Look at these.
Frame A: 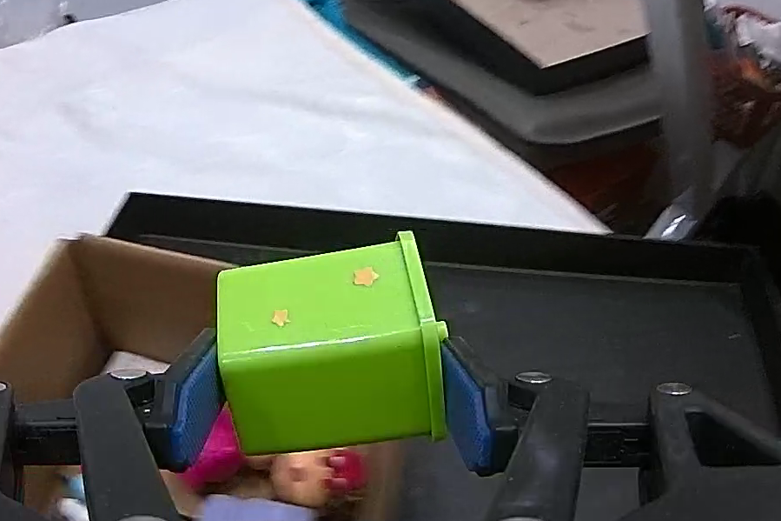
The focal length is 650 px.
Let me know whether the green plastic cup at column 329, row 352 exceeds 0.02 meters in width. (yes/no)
Yes
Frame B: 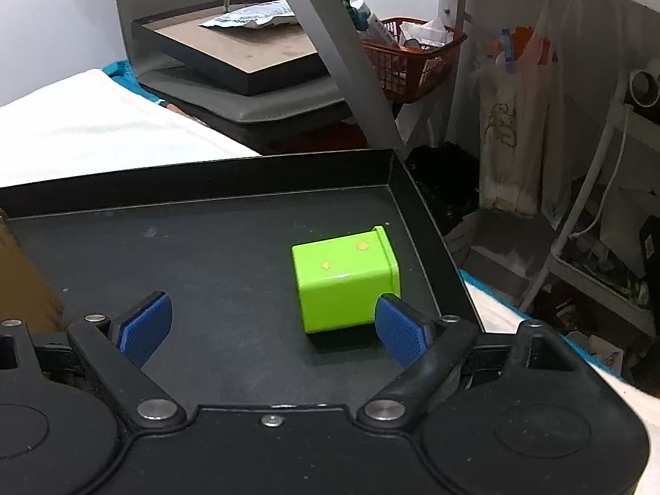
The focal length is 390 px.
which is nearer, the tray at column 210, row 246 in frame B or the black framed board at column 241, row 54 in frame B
tray
